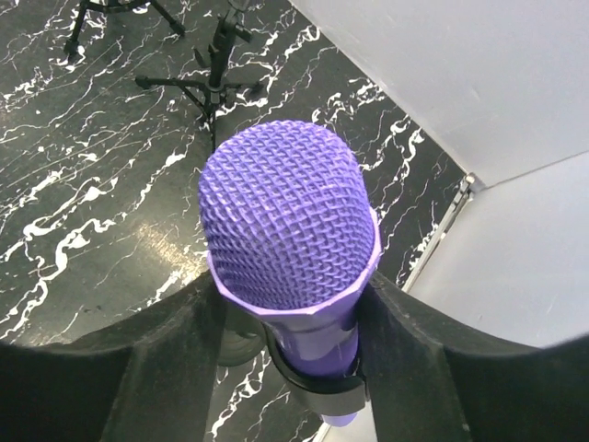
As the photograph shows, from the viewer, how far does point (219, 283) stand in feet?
0.35

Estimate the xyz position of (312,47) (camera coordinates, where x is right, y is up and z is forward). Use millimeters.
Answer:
(29, 299, 605)

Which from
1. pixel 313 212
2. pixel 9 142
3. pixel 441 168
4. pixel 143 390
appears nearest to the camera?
pixel 143 390

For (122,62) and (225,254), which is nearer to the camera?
(225,254)

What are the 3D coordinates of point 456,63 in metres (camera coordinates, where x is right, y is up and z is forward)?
(0.241, 0.240, 0.531)

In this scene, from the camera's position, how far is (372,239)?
0.358 feet

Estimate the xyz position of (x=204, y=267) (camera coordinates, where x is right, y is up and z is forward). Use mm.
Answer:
(-119, -56, 476)

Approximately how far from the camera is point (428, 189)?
627 mm

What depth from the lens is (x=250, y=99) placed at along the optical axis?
547 mm

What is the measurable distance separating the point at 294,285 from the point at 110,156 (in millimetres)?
449

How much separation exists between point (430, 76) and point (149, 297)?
1.740ft

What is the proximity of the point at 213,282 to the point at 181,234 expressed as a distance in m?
0.37

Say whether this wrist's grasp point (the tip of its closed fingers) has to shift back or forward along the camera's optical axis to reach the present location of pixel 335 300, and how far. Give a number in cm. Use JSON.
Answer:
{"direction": "back", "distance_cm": 4.7}

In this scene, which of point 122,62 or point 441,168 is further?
point 441,168

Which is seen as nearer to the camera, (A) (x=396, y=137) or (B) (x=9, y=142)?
(B) (x=9, y=142)

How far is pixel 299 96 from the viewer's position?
0.58 meters

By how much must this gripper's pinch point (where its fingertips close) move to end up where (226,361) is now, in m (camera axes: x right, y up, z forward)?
(-0.084, -0.151, 0.302)

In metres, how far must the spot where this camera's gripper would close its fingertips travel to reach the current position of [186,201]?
0.37

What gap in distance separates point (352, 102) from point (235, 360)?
0.44m

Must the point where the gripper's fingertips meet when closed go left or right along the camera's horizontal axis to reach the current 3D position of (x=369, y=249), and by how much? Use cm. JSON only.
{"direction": "right", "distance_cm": 2.4}

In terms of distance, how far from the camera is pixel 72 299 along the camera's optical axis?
0.42 meters

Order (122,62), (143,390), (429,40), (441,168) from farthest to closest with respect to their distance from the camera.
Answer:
(441,168) > (429,40) > (122,62) > (143,390)

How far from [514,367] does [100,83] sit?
560mm

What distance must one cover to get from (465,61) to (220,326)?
0.55 metres

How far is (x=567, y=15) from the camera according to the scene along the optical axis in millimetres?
416

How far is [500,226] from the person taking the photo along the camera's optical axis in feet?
1.78

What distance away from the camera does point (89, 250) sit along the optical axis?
0.43 metres
